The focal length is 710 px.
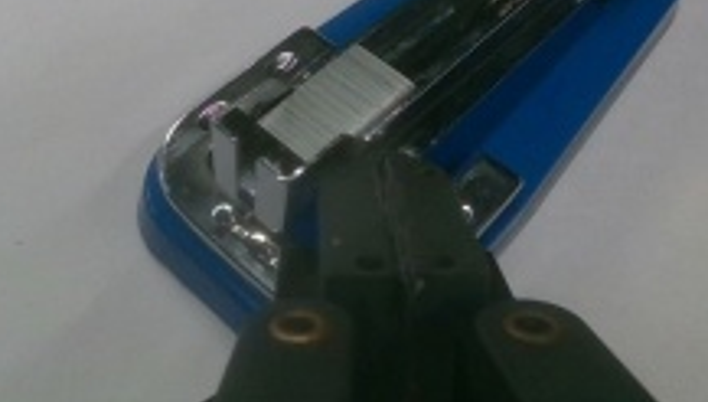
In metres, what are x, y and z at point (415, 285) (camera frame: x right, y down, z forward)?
(0.006, 0.009, 0.075)

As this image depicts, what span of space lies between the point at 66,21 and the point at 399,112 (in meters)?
0.087

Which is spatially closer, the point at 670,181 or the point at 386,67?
the point at 386,67

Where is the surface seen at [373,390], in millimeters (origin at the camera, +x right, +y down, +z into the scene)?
(2, 20, 77)

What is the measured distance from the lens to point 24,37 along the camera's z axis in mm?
147

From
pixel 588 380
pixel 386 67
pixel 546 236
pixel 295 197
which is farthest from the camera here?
pixel 546 236

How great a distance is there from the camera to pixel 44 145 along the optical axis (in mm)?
134

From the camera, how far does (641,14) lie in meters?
0.160

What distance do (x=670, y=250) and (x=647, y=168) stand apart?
0.062ft

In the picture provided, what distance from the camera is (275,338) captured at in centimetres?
6.8

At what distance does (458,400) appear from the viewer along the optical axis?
0.076 m

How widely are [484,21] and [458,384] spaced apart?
73 millimetres

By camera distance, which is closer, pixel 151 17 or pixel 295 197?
pixel 295 197

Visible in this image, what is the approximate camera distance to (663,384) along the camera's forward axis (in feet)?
0.412

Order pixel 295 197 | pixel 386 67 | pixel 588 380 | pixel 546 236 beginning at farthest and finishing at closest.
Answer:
pixel 546 236
pixel 386 67
pixel 295 197
pixel 588 380

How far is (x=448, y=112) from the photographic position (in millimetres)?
120

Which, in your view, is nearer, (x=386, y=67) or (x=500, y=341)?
(x=500, y=341)

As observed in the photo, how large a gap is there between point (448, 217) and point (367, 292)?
1.5 centimetres

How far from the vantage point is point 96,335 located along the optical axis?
0.382 feet

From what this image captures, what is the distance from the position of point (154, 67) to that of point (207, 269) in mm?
54

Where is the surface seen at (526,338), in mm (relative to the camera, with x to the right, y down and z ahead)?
(16, 13, 69)

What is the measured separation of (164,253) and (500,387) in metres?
0.074

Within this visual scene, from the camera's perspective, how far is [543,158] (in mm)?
136
